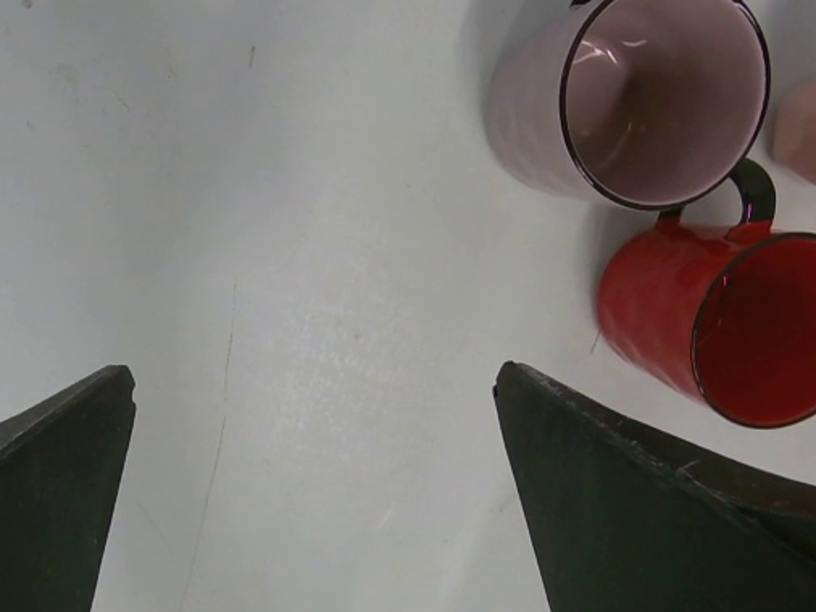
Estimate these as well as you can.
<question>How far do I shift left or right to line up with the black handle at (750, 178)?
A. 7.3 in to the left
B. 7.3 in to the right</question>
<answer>B</answer>
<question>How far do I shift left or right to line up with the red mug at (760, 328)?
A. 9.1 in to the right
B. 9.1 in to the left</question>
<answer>A</answer>
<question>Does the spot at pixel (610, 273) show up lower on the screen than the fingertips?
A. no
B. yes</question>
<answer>A</answer>
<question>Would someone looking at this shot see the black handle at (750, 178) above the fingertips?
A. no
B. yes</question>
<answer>B</answer>
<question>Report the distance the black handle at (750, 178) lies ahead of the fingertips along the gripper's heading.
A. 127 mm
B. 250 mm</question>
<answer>A</answer>
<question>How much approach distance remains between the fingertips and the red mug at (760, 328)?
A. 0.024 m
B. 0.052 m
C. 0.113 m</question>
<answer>C</answer>
